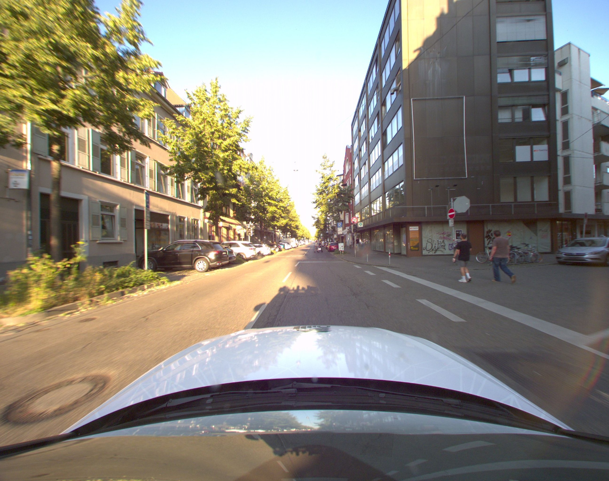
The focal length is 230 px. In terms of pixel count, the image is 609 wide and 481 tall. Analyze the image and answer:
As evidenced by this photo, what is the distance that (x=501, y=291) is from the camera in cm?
641

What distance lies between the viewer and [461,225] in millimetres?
17934

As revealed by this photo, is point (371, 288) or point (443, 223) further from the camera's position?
point (443, 223)

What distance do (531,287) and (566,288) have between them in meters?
0.87

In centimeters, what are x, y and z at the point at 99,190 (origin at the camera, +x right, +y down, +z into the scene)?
(-1222, -280, 1331)

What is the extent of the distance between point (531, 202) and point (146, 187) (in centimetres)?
2900

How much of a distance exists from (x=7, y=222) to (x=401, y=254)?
2335 cm

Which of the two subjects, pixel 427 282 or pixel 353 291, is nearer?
pixel 353 291

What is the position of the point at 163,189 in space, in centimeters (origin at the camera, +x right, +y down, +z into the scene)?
(-1262, -427, 1975)

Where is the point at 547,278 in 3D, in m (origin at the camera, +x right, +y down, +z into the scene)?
(8.55, 1.40, 8.16)

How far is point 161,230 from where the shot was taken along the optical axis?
19.7m

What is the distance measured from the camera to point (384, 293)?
21.2 feet

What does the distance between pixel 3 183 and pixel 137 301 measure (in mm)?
9026

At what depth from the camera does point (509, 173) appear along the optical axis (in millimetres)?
17743

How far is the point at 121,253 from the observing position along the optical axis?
1473 cm

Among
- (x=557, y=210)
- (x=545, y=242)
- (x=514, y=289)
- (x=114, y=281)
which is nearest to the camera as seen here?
(x=514, y=289)

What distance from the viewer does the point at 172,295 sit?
266 inches

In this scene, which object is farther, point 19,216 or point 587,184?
point 587,184

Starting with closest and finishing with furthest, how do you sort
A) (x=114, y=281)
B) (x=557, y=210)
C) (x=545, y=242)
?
1. (x=114, y=281)
2. (x=545, y=242)
3. (x=557, y=210)

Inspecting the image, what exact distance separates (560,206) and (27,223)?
118 feet

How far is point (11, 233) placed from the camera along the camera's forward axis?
942 centimetres

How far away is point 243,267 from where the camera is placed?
14704mm

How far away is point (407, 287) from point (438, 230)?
43.0 ft
